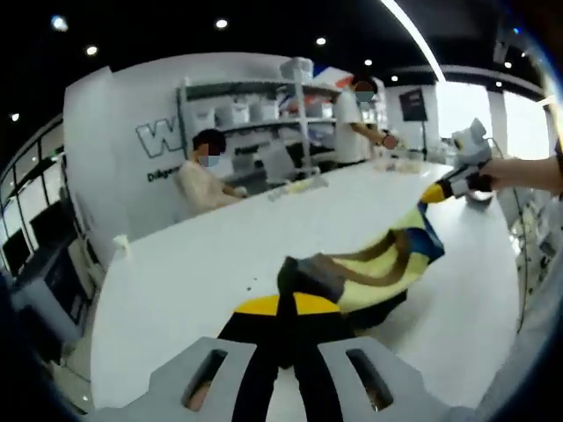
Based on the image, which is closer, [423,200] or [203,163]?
[423,200]

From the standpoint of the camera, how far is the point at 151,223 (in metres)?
2.029

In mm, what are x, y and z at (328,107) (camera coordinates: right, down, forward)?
(692, -1684, 2655)

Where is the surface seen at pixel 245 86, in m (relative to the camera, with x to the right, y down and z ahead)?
(-0.527, -1.644, 2.031)

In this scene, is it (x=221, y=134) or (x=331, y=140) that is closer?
(x=221, y=134)

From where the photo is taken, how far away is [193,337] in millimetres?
269

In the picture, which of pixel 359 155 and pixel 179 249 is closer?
pixel 179 249

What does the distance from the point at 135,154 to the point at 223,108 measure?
1.260m

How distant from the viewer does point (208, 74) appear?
200.2cm

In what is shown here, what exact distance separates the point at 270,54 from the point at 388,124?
352.9 centimetres

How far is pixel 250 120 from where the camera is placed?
2.191 m

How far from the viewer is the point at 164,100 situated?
175.9 cm

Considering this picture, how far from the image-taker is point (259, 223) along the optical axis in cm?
69.3

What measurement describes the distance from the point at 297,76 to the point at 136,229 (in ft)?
9.904

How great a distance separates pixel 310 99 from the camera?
2.993 meters

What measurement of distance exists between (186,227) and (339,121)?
1.430m

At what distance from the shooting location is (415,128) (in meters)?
3.787

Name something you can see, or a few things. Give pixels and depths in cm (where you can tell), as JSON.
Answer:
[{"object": "white table", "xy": [211, 254], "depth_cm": 53.4}, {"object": "standing person", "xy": [356, 122], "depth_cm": 135.3}, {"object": "yellow garment", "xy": [387, 264]}]
